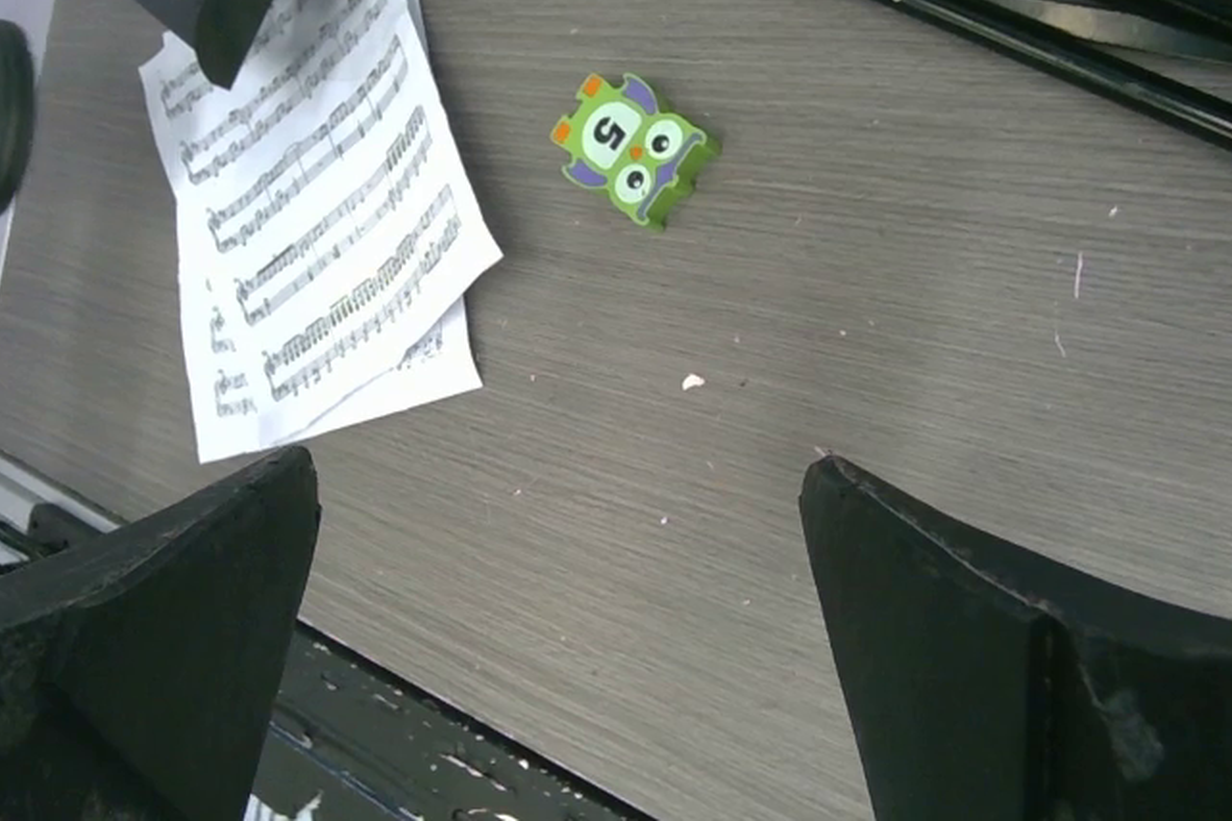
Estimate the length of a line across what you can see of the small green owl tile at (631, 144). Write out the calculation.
Actual span: about 4.4 cm
Opposite edges: (599, 190), (658, 107)
Span in pixels = sqrt((658 - 599)^2 + (190 - 107)^2) = 102 px
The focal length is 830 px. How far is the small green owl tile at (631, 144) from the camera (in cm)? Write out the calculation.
Depth = focal length * actual span / span in pixels = 830 * 4.4 / 102 = 35.8 cm
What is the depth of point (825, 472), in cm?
13.8
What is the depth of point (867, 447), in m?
0.331
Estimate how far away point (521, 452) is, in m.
0.408
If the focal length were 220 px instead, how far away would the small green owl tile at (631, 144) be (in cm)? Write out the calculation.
Depth = focal length * actual span / span in pixels = 220 * 4.4 / 102 = 9.5 cm
